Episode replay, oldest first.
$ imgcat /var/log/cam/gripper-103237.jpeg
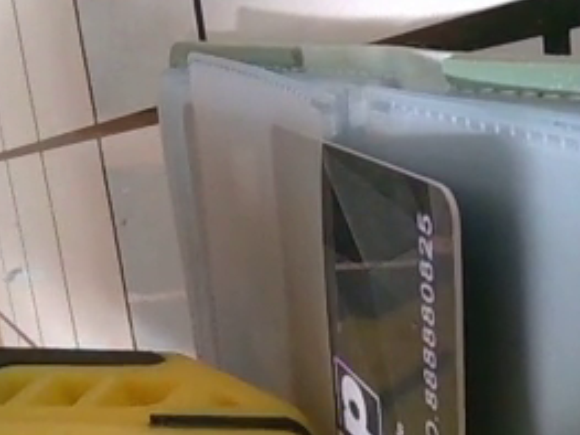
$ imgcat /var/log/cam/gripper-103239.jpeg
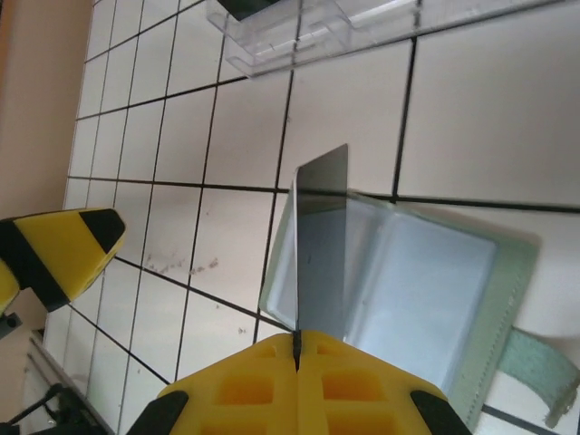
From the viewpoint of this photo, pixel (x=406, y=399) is 6.0 cm away.
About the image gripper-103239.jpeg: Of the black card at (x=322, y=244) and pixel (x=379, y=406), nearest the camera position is pixel (x=379, y=406).
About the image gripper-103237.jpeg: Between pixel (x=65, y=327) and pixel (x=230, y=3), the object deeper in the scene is pixel (x=65, y=327).
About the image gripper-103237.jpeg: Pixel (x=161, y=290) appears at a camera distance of 23.2 cm.
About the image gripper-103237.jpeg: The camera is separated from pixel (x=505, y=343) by 8.2 cm.
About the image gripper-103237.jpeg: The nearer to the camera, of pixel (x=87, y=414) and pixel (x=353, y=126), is pixel (x=353, y=126).
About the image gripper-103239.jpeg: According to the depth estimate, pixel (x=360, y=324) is 21.4 cm from the camera.
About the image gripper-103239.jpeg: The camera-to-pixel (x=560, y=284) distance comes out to 15.8 cm.
